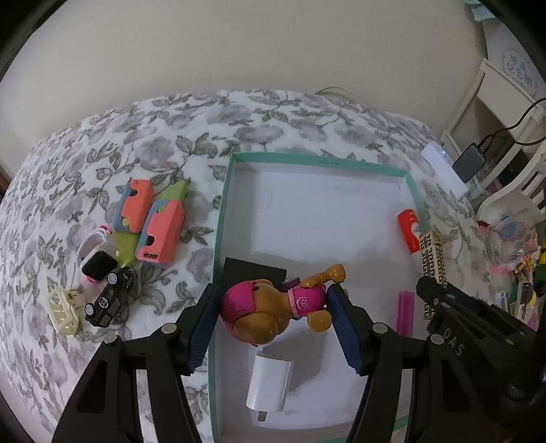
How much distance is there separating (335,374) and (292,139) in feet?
0.947

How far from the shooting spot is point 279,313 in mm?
102

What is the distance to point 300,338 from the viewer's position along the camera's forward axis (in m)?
0.164

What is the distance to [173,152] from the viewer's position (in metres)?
0.254

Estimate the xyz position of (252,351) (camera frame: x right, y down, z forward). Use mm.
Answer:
(-16, 100, 157)

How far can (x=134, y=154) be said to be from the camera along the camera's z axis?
0.253 meters

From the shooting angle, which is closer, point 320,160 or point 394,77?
point 320,160

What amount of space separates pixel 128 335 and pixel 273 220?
0.193 metres

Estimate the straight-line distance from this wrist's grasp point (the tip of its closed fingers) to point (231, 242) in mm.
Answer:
83

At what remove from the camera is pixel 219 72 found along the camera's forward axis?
0.325 metres

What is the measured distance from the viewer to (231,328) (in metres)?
0.100

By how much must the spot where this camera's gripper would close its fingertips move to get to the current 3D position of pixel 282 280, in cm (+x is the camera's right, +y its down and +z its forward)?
(0.9, 0.2, 3.0)

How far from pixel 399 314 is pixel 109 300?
277 millimetres

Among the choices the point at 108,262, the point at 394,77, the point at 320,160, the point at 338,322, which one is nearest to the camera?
the point at 338,322

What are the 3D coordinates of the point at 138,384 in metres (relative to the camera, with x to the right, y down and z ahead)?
(-0.128, 0.146, 0.131)

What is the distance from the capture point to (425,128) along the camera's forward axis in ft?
1.136

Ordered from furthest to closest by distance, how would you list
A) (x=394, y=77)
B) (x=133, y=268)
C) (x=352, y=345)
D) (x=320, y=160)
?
1. (x=394, y=77)
2. (x=320, y=160)
3. (x=133, y=268)
4. (x=352, y=345)

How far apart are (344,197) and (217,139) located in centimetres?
18.8

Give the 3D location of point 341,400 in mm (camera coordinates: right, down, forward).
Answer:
(64, 152, 137)

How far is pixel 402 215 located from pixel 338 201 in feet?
0.263

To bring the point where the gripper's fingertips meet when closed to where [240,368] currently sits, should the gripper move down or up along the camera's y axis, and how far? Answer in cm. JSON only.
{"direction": "down", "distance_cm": 8.0}

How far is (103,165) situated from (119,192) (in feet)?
0.294

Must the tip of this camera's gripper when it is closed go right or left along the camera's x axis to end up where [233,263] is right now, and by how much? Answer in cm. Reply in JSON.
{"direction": "left", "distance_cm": 2.9}

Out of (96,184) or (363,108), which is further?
(363,108)

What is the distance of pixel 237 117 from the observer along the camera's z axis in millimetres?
293

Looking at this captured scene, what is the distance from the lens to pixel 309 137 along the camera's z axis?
0.279 m
